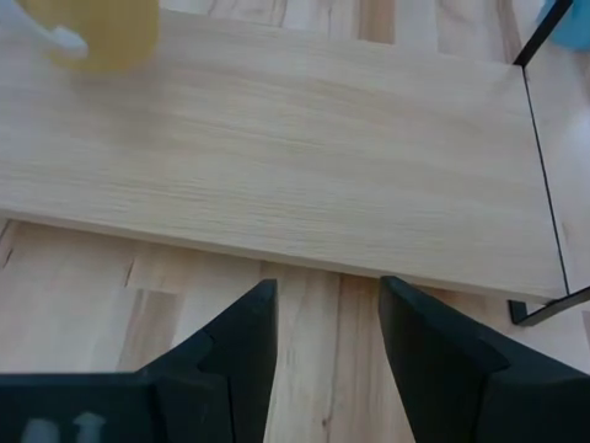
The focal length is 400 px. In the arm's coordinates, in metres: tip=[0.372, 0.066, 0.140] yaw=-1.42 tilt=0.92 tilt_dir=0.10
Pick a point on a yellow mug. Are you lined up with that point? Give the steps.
Yellow mug: pixel (96, 35)
Spot straight below the gripper: (292, 393)
Error right in the image: about -0.110 m
Error up in the image: about 0.153 m
Image right, in the arm's axes = (cos(yaw), sin(yaw)) = (cos(-1.42), sin(-1.42)) = (0.150, -0.989)
Image up, in the arm's axes = (-sin(yaw), cos(yaw)) = (0.989, 0.150)
Move = error right * image right + error up * image up = -0.110 * (0.150, -0.989) + 0.153 * (0.989, 0.150) = (0.135, 0.132) m
Target = tip + move = (0.372, 0.066) + (0.135, 0.132) = (0.507, 0.198) m
Distance to move = sqrt(0.135^2 + 0.132^2) = 0.189 m
Lined up (within 0.02 m)? 0.189 >= 0.02, so no
